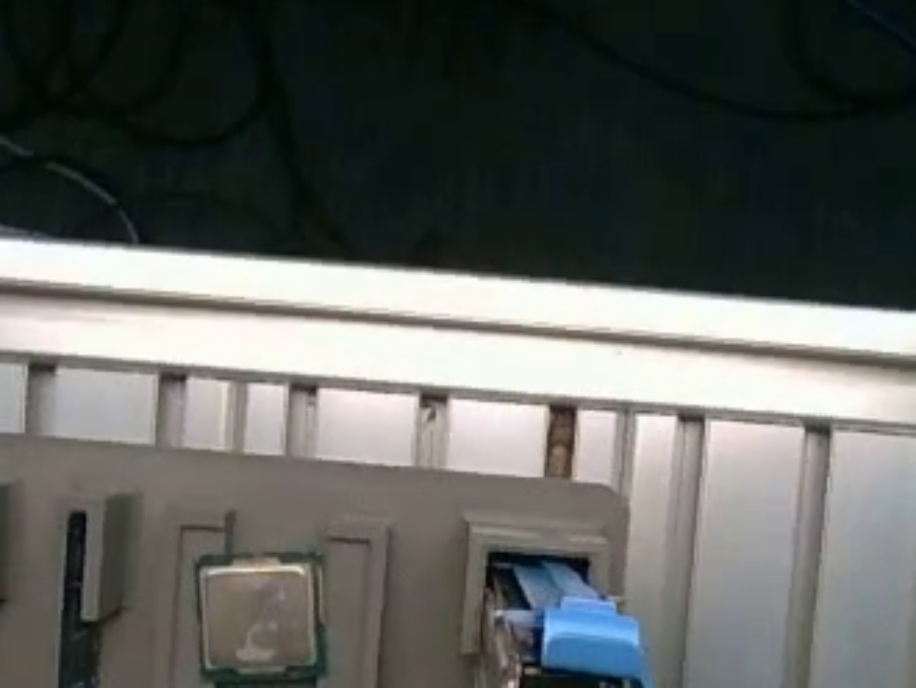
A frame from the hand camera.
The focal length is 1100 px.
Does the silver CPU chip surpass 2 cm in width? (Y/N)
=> Y
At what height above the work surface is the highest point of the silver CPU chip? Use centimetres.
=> 2.0 cm
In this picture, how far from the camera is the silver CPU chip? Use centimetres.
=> 31.8 cm
